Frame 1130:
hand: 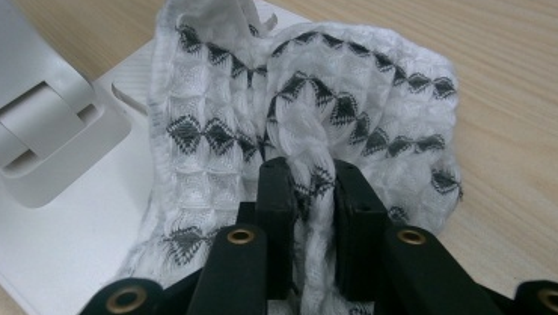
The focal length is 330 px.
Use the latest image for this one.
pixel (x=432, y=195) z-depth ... 100 mm
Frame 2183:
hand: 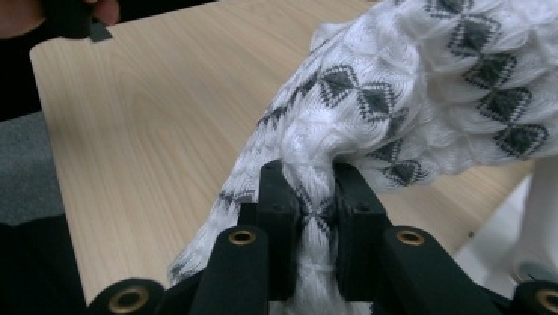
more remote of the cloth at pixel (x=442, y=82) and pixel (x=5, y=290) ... Pixel (x=5, y=290)
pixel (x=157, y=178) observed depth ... 205 mm
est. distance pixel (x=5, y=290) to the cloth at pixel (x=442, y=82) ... 271 mm
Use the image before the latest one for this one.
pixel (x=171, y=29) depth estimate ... 115 mm
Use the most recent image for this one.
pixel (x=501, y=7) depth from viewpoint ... 71 mm
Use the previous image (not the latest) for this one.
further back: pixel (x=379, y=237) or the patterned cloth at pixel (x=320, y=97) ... The patterned cloth at pixel (x=320, y=97)
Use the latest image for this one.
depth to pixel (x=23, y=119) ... 1205 mm
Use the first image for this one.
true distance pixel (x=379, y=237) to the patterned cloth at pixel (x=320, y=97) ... 48 mm
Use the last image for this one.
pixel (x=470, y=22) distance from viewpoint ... 72 mm
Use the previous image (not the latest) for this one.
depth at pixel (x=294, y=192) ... 91 mm
